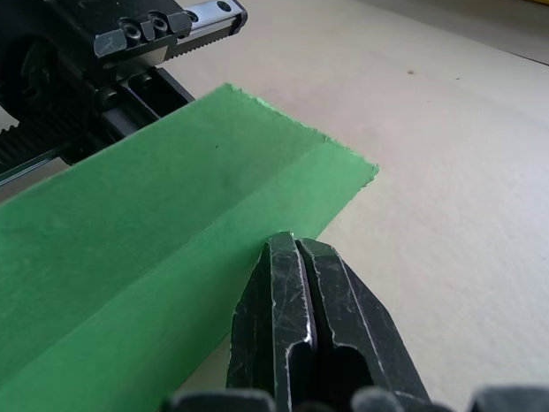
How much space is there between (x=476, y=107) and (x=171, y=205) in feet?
0.511

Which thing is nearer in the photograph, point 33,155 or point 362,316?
point 362,316

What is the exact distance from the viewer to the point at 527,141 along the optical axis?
15.3cm

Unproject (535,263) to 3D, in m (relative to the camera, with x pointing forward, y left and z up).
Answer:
(0.114, -0.087, -0.019)

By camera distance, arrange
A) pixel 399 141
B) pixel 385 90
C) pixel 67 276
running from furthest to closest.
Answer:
1. pixel 385 90
2. pixel 399 141
3. pixel 67 276

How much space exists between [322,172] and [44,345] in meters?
0.091

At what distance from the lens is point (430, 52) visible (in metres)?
0.206

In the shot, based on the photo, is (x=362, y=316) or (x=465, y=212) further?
(x=465, y=212)

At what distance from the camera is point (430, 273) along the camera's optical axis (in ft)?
0.371

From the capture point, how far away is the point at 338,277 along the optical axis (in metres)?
0.072

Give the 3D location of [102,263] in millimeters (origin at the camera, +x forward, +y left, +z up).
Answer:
(90, 45, -15)

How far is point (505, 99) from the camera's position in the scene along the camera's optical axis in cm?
17.4

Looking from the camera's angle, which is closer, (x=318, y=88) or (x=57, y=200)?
(x=57, y=200)

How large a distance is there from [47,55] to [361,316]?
11.7 centimetres

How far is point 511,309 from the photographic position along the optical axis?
4.12 inches

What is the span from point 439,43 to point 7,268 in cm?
24.2

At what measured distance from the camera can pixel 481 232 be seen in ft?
0.401

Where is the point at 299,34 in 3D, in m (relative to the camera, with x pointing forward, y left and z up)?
(0.226, -0.016, 0.113)

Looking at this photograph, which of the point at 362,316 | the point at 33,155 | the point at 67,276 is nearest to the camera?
the point at 362,316

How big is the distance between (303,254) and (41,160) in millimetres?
91

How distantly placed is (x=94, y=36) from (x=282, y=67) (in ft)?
0.407

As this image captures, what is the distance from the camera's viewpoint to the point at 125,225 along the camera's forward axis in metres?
0.096

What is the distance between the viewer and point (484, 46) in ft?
0.685
